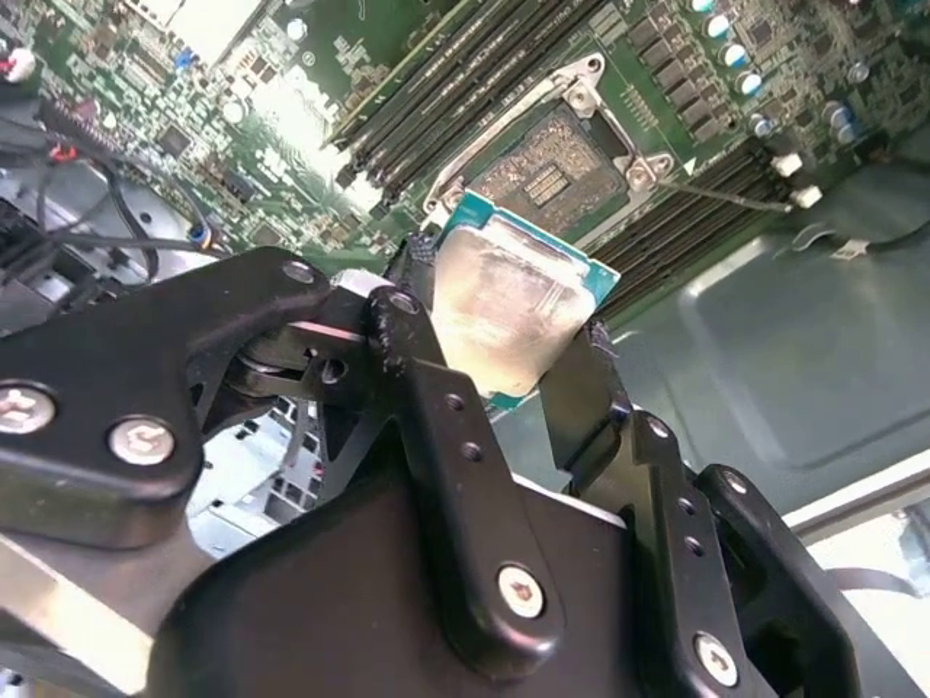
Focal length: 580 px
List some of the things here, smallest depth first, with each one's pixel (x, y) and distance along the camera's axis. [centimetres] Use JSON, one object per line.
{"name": "black RAM slot", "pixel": [509, 42], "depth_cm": 23.6}
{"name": "black RAM slot", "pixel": [510, 74], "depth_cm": 24.3}
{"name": "black RAM slot", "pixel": [364, 137], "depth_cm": 25.7}
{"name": "green motherboard", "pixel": [320, 130], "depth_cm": 25.9}

